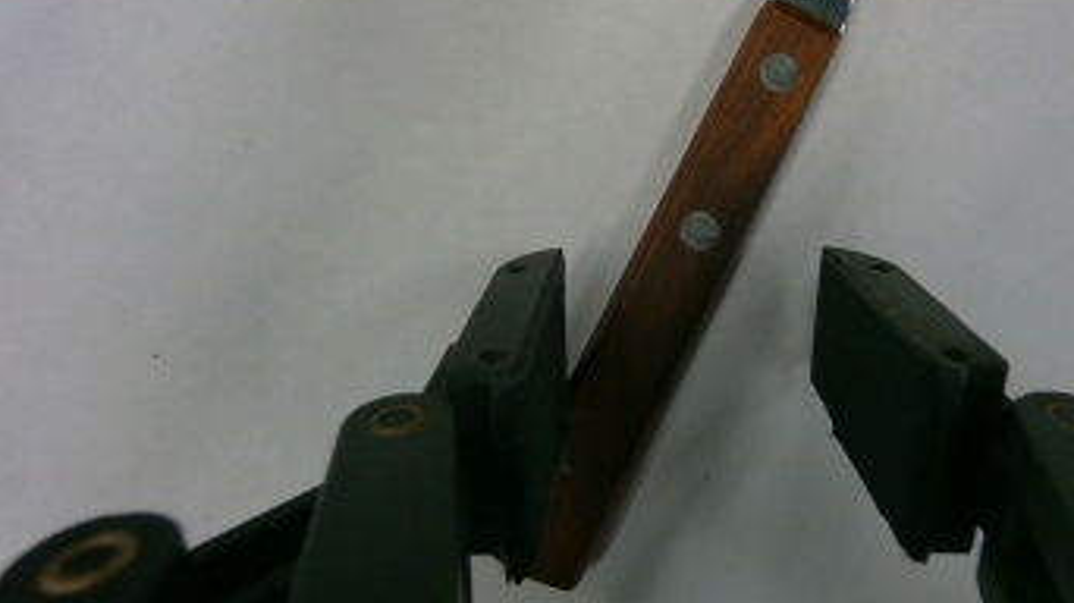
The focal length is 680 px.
Query: Depth estimate for the brown riveted wooden handle near (667, 293), please.
a. 19.5 centimeters
b. 6.0 centimeters
c. 10.8 centimeters
Result: c.
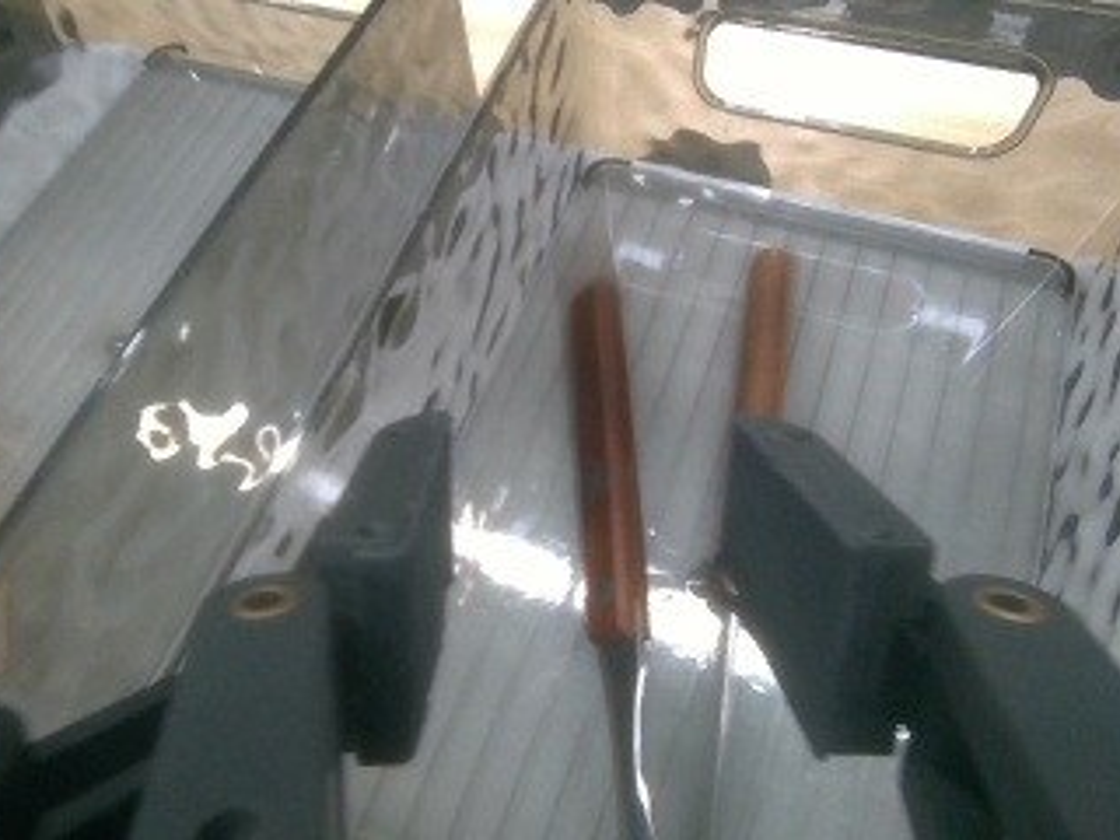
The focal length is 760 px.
Query: Depth estimate for the riveted brown handle near (617, 621), please.
a. 55.9 centimeters
b. 38.6 centimeters
c. 18.3 centimeters
d. 26.6 centimeters
Result: c.
